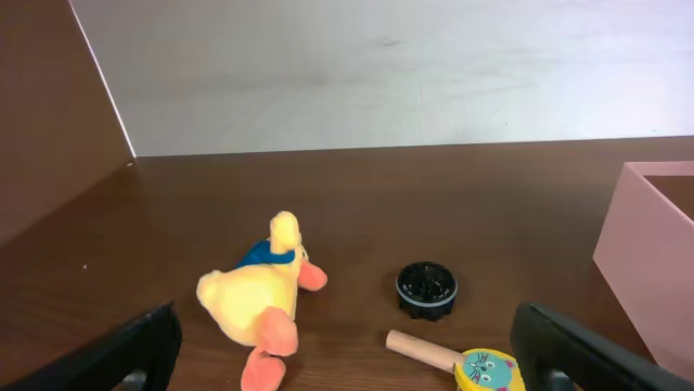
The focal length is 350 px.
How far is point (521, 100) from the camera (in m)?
0.554
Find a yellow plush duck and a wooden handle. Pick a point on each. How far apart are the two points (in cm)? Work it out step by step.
Yellow plush duck: at (246, 294), depth ≈ 26.7 cm
Wooden handle: at (437, 356), depth ≈ 25.5 cm
Offset in the image plane ≈ 14.8 cm
Depth offset = 26.7 - 25.5 = 1.2 cm
Total distance = √(offset in the image plane² + depth offset²) = √(14.8² + 1.2²) = 14.8 cm
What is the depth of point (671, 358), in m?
0.232
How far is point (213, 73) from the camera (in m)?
0.605
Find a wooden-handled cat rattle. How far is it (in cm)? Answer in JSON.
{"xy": [485, 369], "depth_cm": 23.8}
